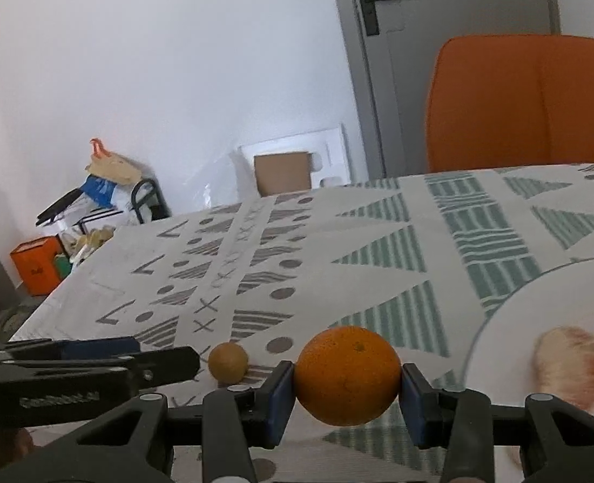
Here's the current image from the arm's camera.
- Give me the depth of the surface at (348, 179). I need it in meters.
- 1.70 meters
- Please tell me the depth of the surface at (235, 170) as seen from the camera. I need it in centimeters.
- 165 centimeters
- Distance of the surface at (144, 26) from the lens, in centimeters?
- 155 centimeters
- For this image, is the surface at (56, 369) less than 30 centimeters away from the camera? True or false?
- true
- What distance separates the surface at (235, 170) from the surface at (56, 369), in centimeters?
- 155 centimeters
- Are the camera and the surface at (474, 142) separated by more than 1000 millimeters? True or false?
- false
